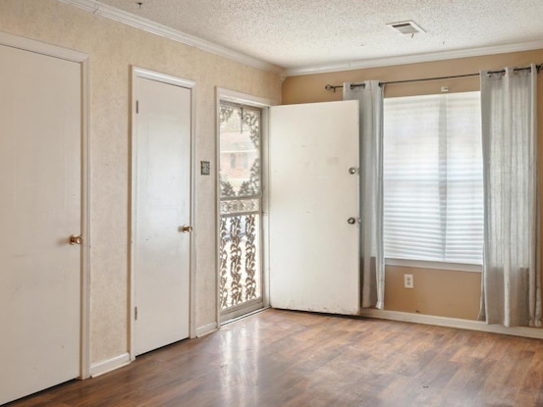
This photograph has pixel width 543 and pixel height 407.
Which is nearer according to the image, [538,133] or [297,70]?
[538,133]

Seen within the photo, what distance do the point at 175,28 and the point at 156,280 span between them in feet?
6.16

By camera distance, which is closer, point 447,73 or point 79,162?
point 79,162

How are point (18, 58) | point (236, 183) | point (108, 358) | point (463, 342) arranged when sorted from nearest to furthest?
point (18, 58) → point (108, 358) → point (463, 342) → point (236, 183)

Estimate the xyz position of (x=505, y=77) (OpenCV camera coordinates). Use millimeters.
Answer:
(1922, -1034, 4553)

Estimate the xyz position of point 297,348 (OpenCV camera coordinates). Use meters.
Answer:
(0.19, 1.10, 4.22)

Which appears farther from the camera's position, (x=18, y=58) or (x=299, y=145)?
(x=299, y=145)

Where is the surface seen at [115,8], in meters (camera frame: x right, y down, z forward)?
(-1.02, -1.28, 3.65)

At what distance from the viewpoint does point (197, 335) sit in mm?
4526

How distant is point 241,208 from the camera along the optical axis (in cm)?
529

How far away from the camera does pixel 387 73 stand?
5150 millimetres

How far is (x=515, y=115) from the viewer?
450 cm

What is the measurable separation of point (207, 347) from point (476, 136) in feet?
9.31

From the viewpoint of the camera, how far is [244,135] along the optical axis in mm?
5314

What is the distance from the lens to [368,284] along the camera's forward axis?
17.0 feet

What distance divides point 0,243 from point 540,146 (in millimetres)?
3989

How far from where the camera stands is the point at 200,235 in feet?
15.0

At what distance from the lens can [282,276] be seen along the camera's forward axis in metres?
5.48

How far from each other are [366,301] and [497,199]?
1.49 metres

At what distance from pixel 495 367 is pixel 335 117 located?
99.9 inches

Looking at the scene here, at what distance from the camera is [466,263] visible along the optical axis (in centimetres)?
480

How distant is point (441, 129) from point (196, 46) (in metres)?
2.22

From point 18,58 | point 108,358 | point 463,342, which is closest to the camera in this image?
point 18,58
